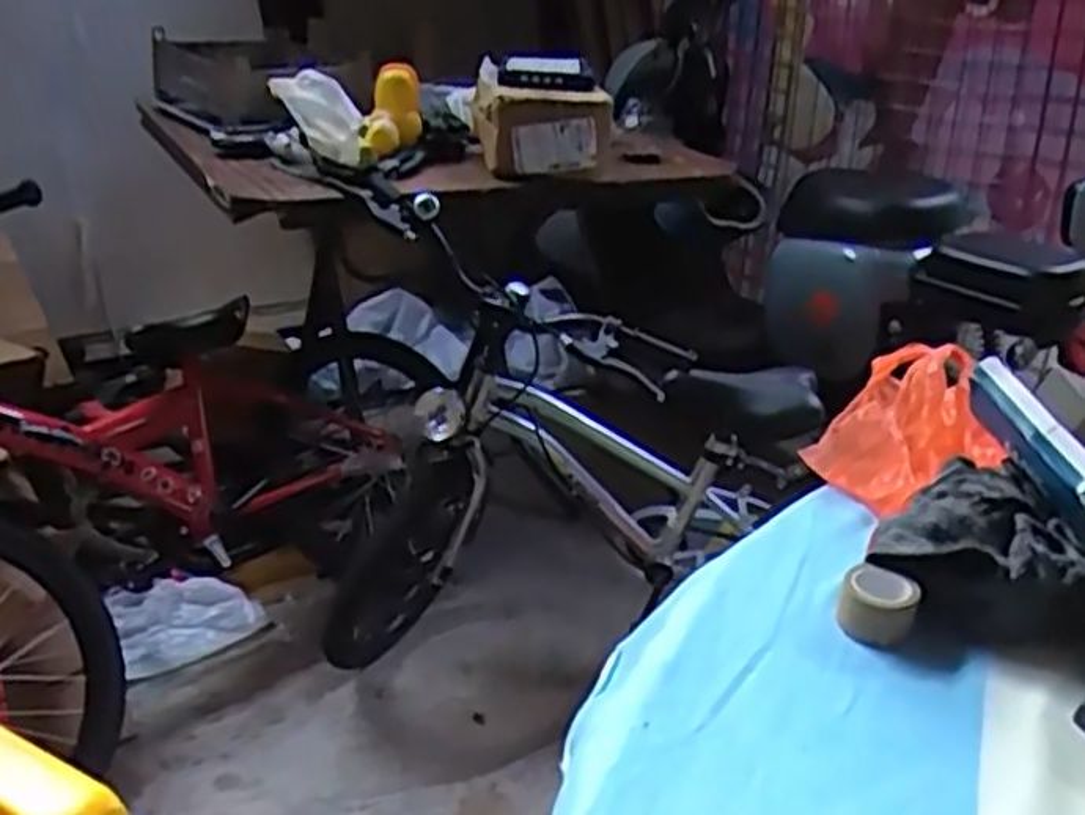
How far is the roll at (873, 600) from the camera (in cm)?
51.9
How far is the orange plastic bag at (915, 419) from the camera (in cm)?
66.4
